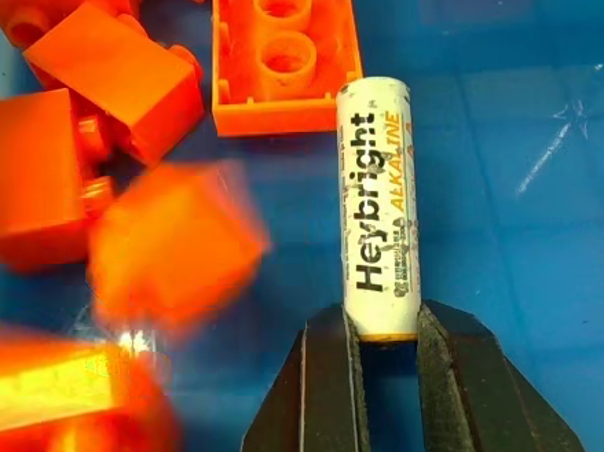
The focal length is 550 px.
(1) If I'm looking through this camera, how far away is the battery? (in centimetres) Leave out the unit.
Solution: 10.2
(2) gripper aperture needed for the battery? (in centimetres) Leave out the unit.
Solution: 1.4
